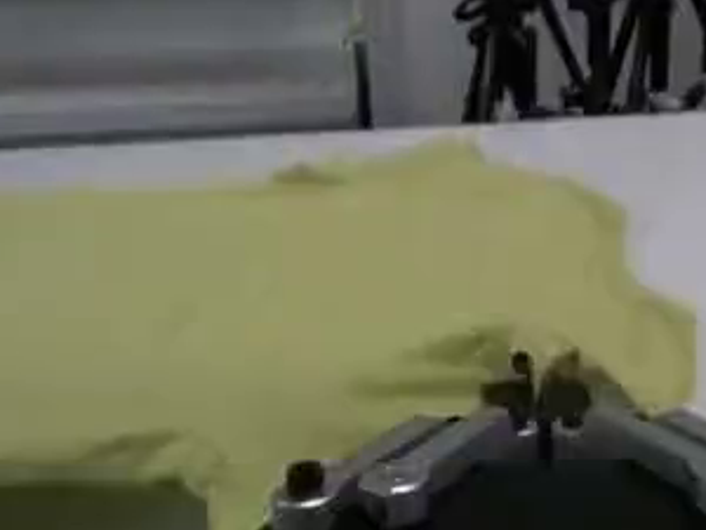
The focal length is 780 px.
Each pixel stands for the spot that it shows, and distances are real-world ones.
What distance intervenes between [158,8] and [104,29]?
0.11 m

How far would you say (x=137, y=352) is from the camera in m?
0.43

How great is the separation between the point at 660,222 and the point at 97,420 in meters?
0.37

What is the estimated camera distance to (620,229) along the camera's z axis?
1.652 feet

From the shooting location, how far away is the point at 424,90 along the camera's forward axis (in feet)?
5.61

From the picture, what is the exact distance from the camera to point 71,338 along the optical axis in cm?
44.7

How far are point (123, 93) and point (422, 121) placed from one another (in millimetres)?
659

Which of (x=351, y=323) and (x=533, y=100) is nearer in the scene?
(x=351, y=323)

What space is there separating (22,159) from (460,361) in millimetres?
580

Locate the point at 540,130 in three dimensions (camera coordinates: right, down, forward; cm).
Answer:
(18.3, -13.2, 74.6)

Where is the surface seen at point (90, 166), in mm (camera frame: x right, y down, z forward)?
(-233, -91, 770)

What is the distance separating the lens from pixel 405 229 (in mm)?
525

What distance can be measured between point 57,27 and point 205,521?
145.6cm

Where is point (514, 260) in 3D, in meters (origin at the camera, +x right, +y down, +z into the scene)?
(0.099, -0.003, 0.471)

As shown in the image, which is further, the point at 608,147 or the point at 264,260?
the point at 608,147

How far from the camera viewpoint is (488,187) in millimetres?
574

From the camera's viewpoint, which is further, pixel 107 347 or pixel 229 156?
pixel 229 156

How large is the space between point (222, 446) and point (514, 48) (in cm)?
98.2

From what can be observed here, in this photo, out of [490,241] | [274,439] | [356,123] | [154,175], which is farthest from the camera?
[356,123]

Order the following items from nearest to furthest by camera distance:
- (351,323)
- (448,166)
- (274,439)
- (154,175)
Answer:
(274,439) < (351,323) < (448,166) < (154,175)

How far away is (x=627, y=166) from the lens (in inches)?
24.82

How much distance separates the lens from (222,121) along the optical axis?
1.22m

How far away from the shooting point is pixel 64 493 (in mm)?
346
